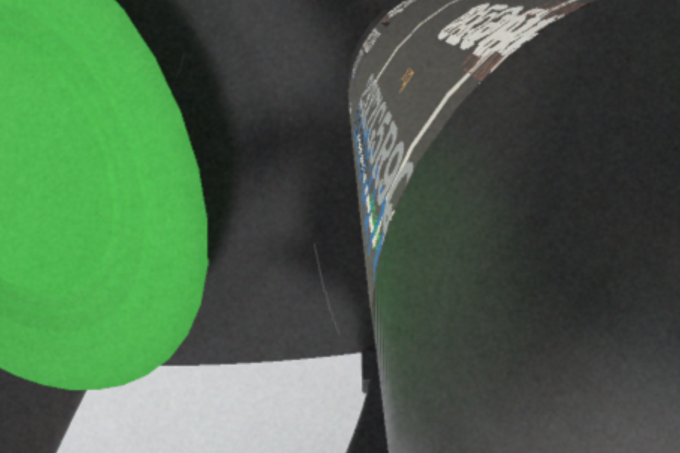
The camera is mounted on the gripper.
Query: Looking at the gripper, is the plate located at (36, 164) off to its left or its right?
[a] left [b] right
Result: [a]
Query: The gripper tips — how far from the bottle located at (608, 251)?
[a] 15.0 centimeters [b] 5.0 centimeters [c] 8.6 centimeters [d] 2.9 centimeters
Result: [a]
